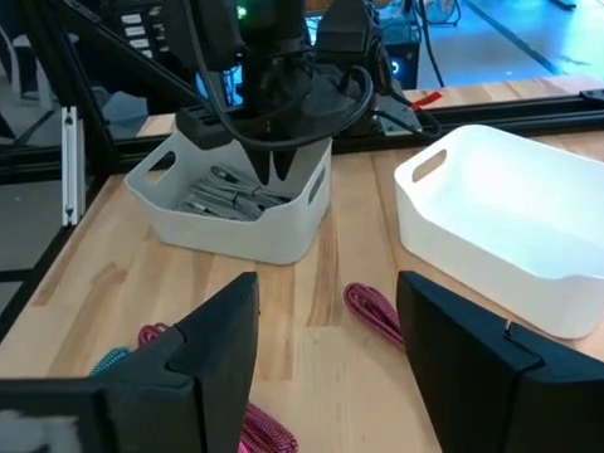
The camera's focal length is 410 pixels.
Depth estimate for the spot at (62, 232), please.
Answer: About 49.2 centimetres
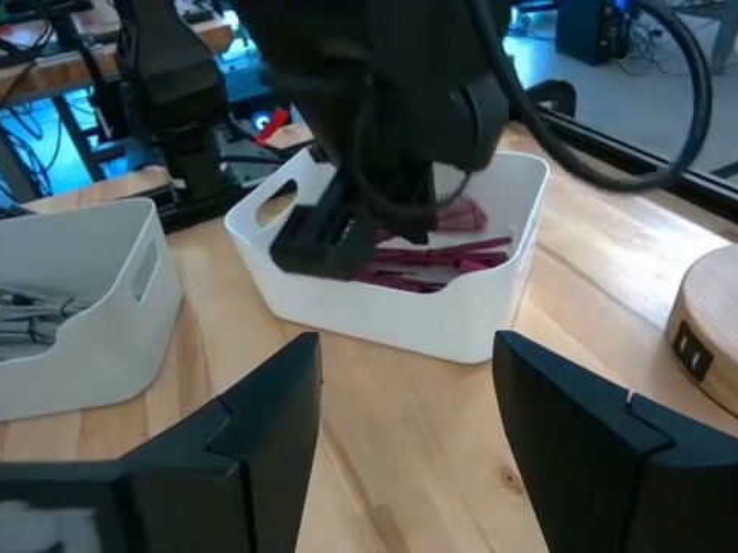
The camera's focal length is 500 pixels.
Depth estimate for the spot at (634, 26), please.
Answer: About 305.0 centimetres
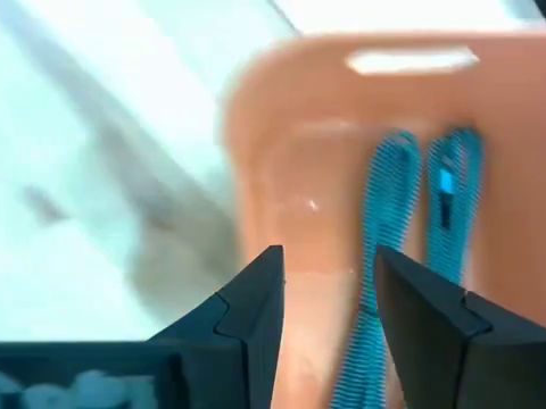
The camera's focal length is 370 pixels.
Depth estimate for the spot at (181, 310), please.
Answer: About 18.7 centimetres
